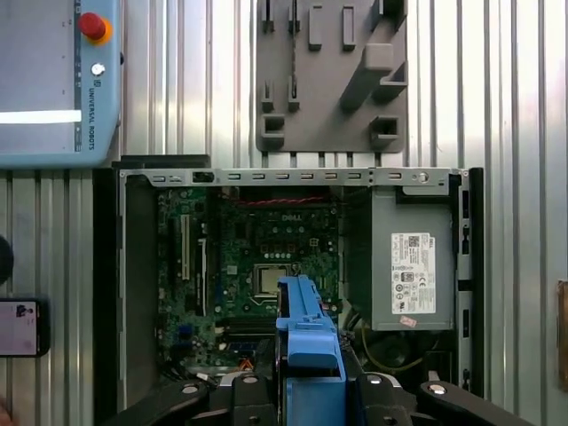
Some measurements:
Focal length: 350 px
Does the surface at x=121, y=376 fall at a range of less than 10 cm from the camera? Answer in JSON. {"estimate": false}
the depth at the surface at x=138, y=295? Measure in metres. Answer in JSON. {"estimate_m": 0.366}
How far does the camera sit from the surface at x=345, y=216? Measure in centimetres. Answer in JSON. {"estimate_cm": 47.8}
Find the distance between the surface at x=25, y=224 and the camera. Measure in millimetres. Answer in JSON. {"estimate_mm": 486}
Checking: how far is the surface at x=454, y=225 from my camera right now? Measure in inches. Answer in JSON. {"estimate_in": 13.1}
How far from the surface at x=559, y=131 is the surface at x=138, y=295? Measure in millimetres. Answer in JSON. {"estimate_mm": 601}
